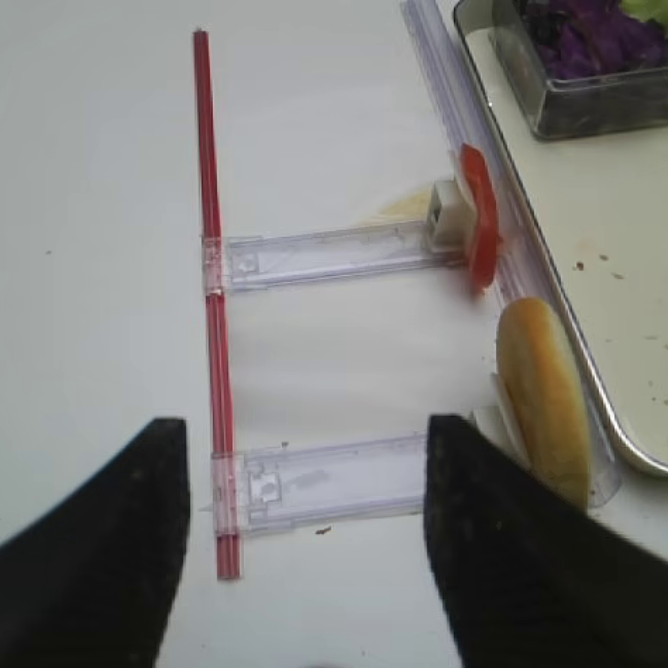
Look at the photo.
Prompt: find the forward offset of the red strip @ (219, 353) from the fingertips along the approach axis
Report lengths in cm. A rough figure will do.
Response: about 24 cm

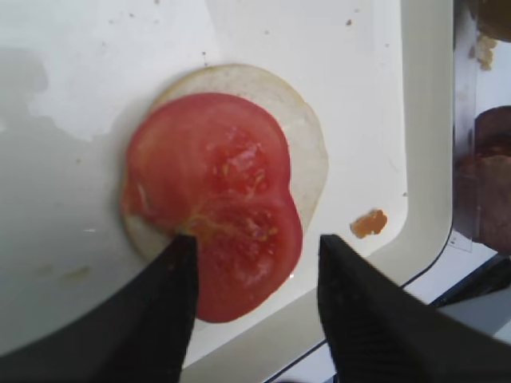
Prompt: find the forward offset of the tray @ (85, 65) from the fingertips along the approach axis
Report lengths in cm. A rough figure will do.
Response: about 3 cm

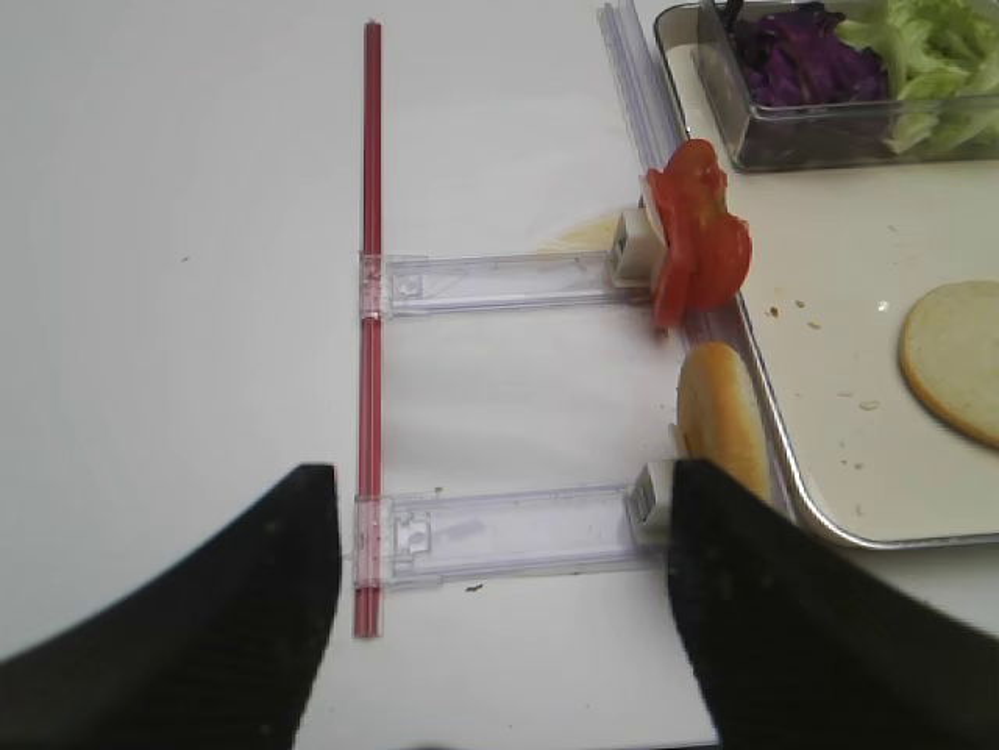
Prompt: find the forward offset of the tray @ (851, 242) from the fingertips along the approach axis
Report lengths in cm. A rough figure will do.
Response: about 31 cm

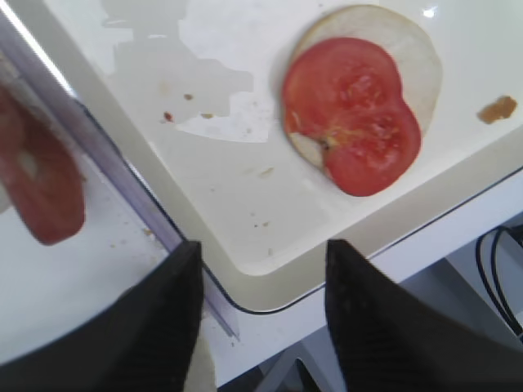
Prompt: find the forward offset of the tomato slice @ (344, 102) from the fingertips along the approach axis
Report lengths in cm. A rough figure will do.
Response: about 10 cm

